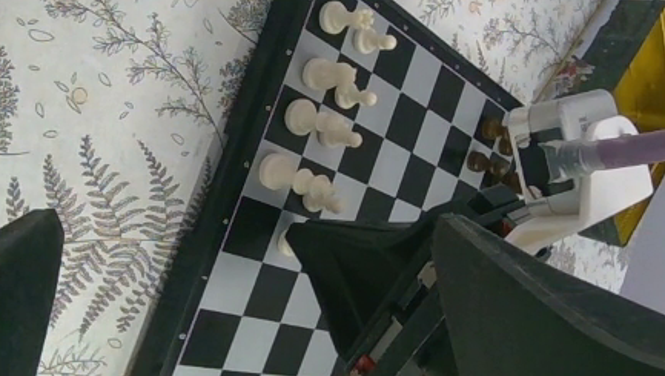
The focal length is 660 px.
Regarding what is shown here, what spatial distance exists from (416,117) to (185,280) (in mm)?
190

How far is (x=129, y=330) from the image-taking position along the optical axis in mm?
335

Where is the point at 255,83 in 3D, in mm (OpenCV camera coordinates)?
(-41, -55, 343)

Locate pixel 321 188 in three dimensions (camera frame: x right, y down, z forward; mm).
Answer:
(-7, 0, 340)

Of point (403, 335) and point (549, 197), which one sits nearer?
point (549, 197)

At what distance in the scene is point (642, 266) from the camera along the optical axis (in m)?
0.878

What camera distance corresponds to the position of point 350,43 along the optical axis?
14.87 inches

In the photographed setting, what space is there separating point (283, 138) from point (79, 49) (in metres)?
0.120

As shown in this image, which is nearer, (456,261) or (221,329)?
(456,261)

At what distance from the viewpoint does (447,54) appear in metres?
0.448

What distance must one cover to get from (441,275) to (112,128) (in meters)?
0.203

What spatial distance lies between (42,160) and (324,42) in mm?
164

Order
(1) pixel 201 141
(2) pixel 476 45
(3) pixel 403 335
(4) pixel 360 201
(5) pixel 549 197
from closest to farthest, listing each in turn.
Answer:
(5) pixel 549 197 → (3) pixel 403 335 → (1) pixel 201 141 → (4) pixel 360 201 → (2) pixel 476 45

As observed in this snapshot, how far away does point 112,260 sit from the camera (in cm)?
31.8

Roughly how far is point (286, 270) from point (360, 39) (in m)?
0.139

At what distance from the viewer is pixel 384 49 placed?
1.314 feet

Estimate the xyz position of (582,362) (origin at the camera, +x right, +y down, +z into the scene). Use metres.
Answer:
(0.031, 0.022, 0.089)

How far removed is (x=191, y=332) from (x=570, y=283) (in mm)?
269

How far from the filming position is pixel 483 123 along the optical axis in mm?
499

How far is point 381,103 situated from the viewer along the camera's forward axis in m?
0.410

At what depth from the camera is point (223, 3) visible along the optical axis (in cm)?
32.8

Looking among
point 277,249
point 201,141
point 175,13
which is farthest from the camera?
point 277,249
